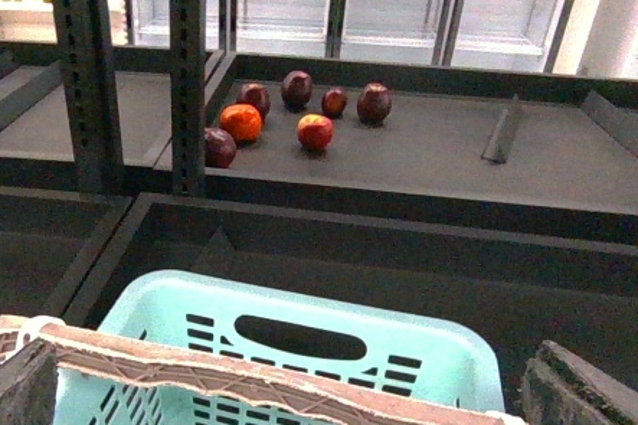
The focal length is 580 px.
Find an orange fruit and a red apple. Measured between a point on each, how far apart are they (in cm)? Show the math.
Orange fruit: pixel (241, 120), depth: about 120.7 cm
Red apple: pixel (314, 128), depth: about 120.8 cm
Gap across the image: about 15.5 cm
Depth gap = 120.8 - 120.7 = 0.1 cm
Total distance = sqrt(gap across the image^2 + depth gap^2) = sqrt(15.5^2 + 0.1^2) = 15.5 cm
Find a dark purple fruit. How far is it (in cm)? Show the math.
Pixel: (298, 84)
Opposite edges: (296, 71), (296, 110)
Size in the image = 110 - 71 = 39 px
Real size: about 9.6 cm
Depth = focal length * real size / size in the image = 580 * 9.6 / 39 = 142.8 cm
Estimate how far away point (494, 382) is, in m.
0.390
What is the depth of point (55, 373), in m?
0.095
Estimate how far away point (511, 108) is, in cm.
144.4
